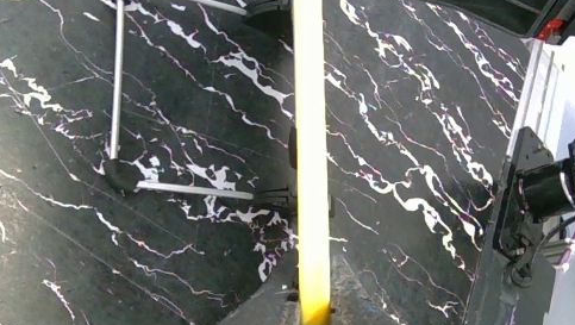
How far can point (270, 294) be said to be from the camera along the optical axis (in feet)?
0.339

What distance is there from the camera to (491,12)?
0.310m

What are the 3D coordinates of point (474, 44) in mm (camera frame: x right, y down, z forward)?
(238, -149, 648)

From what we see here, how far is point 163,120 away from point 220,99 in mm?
52

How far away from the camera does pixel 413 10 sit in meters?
0.594

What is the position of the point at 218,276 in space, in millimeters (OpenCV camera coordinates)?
(-47, 79, 353)

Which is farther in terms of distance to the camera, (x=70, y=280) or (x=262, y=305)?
(x=70, y=280)

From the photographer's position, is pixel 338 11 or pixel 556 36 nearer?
pixel 556 36

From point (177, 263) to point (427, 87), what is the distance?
35.1 cm

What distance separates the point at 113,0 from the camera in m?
0.376

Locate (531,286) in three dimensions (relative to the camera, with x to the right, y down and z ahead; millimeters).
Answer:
(280, 141, 561)

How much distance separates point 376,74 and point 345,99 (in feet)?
0.192

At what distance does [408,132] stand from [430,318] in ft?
0.607

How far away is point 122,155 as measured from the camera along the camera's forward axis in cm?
34.3

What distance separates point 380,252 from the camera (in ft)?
1.461

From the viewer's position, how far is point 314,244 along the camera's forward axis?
0.349 feet

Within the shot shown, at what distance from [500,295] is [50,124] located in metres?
0.451

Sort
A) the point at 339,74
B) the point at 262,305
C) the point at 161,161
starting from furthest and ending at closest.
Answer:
the point at 339,74 > the point at 161,161 > the point at 262,305

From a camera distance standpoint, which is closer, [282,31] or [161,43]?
[161,43]

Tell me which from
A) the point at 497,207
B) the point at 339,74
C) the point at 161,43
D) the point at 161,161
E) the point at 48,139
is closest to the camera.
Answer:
the point at 48,139

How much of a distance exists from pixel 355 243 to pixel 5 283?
0.258m

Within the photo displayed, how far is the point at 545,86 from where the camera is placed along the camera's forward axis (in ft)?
2.405

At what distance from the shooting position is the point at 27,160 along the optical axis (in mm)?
310
